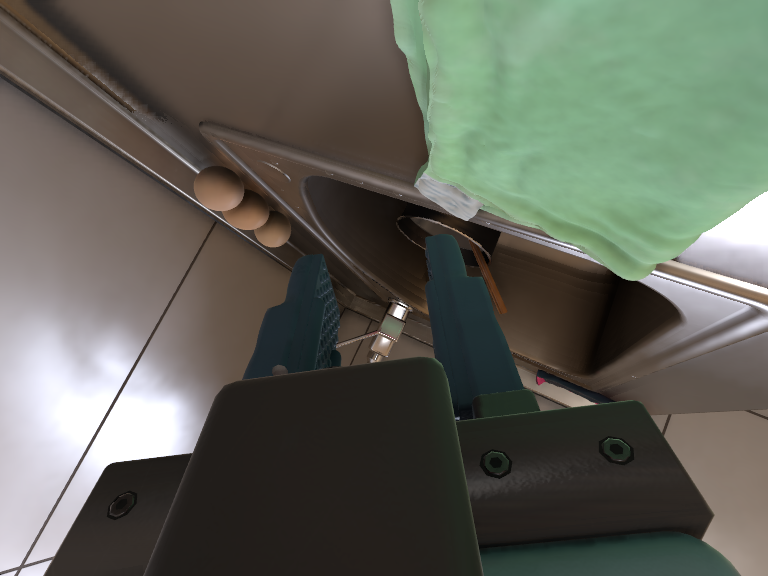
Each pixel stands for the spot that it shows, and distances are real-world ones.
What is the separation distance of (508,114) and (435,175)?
0.219ft

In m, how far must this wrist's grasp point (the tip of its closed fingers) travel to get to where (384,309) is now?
0.806

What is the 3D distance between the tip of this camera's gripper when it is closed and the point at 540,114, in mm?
77

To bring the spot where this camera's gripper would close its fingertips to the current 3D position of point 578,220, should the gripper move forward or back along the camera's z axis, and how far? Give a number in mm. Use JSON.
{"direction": "forward", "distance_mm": 31}

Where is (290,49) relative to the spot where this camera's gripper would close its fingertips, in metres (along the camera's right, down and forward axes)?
(-0.040, -0.102, 0.031)

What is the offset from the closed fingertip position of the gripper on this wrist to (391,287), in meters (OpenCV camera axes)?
(0.014, 0.003, 0.556)

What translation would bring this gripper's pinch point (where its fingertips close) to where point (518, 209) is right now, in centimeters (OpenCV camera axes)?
(6.8, -3.5, 5.3)

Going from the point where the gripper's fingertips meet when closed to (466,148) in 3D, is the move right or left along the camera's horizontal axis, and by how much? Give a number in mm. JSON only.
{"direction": "right", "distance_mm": 37}

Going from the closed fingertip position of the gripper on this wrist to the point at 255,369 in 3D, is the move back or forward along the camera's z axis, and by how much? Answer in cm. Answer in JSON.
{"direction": "back", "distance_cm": 5.2}

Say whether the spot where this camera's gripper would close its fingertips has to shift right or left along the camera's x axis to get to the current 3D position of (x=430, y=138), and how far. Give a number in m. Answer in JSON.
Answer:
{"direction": "right", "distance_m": 0.021}

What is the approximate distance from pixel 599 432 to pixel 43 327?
0.526 m

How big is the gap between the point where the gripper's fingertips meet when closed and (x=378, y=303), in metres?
0.801

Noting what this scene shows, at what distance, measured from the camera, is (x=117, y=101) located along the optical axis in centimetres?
39.2

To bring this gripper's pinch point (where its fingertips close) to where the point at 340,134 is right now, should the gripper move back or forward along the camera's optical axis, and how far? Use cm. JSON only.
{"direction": "forward", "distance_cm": 8.8}

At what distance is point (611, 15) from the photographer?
10.0 centimetres

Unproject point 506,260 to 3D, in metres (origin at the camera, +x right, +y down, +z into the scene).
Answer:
(0.218, -0.049, 0.760)

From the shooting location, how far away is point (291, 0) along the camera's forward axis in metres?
0.160

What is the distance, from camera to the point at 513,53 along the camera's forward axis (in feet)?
0.399

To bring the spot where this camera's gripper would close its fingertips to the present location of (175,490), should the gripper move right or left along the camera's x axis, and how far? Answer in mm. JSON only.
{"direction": "left", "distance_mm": 33}

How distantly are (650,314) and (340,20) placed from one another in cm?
34.3
